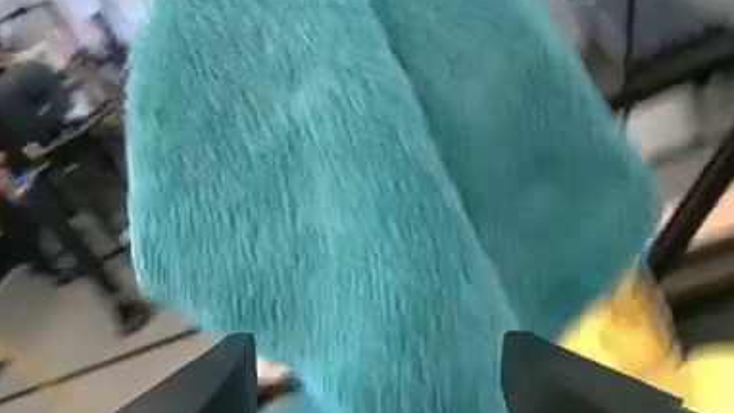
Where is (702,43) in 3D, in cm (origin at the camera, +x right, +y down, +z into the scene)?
(45.5, -22.1, 88.2)

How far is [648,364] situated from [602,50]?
2.070 ft

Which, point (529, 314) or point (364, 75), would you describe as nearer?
point (364, 75)

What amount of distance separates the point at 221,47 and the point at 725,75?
920 millimetres

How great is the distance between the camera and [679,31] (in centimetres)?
90.7

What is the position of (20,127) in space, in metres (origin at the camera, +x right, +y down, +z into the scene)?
(-2.151, -0.487, 3.788)

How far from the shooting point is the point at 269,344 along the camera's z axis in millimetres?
139

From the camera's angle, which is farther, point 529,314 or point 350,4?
point 529,314

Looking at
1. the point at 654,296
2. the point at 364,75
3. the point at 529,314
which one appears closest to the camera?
the point at 364,75

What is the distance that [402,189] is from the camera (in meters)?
0.136

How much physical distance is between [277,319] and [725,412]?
47.5 cm

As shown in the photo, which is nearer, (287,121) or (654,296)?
(287,121)

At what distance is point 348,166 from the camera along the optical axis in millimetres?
138

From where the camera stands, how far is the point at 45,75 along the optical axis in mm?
3962

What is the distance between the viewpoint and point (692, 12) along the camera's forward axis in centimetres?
93.3

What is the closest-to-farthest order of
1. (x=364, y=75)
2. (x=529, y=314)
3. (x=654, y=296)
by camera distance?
(x=364, y=75) < (x=529, y=314) < (x=654, y=296)

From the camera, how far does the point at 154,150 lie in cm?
14.5

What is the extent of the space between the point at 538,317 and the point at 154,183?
11.3 centimetres

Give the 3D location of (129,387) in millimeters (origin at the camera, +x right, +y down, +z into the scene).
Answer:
(-1170, 888, 2951)

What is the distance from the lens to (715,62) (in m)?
0.879

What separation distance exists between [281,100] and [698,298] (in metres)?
0.590

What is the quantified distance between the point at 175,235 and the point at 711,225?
2.208 feet

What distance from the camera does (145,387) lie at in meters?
2.871
